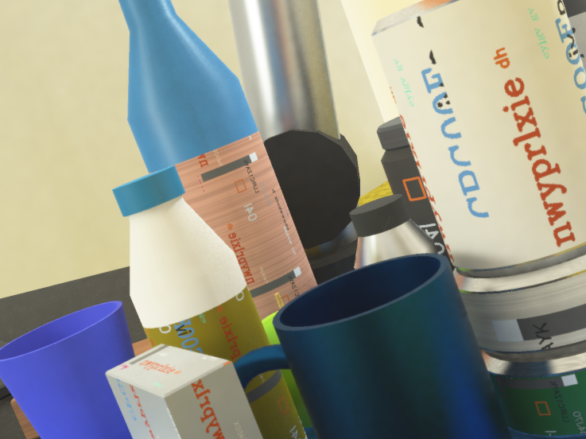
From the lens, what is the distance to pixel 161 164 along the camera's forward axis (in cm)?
52.1

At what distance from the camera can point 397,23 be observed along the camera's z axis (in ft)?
1.048

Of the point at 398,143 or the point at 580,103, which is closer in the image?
the point at 580,103

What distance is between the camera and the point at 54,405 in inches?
19.32

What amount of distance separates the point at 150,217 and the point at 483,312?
146 millimetres

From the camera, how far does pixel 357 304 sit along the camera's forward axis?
357 mm

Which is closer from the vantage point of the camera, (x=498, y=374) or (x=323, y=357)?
(x=323, y=357)

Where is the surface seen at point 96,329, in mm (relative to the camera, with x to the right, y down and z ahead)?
(-115, 64, 494)

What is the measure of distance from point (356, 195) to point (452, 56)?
0.354m

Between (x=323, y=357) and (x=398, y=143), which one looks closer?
(x=323, y=357)

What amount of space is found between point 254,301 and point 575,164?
0.256 metres

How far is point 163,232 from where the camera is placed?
0.367 meters

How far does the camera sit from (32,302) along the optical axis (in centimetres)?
137.3

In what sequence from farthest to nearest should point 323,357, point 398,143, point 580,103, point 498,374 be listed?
point 398,143 > point 498,374 > point 580,103 > point 323,357

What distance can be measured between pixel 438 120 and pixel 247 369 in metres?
0.121

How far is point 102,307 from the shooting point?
0.553 metres

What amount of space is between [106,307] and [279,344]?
0.813ft

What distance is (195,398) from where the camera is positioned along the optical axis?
289 millimetres

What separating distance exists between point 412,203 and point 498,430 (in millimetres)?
211

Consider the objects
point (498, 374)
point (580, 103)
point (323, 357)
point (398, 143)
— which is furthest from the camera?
point (398, 143)

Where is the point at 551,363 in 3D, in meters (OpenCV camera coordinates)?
(0.099, 0.055, 0.327)

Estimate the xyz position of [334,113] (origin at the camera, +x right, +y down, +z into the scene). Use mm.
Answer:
(34, -87, 694)

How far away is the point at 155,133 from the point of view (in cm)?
51.5
